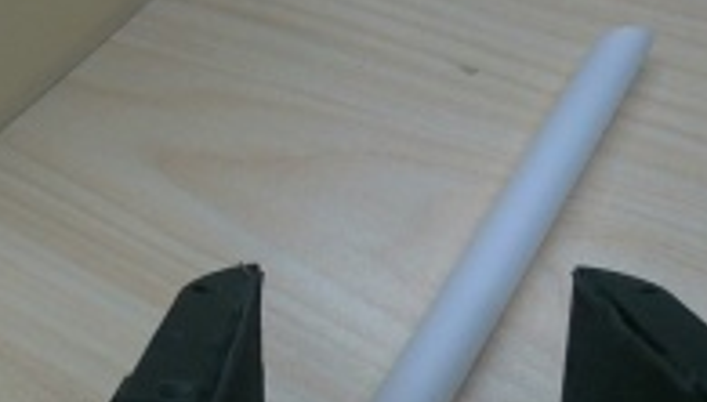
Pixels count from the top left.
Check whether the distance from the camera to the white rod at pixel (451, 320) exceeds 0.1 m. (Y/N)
Y

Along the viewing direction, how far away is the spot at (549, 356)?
Approximately 0.143 m

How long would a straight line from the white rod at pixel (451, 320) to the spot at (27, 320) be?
Approximately 0.084 m

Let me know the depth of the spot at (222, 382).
Approximately 0.073 m

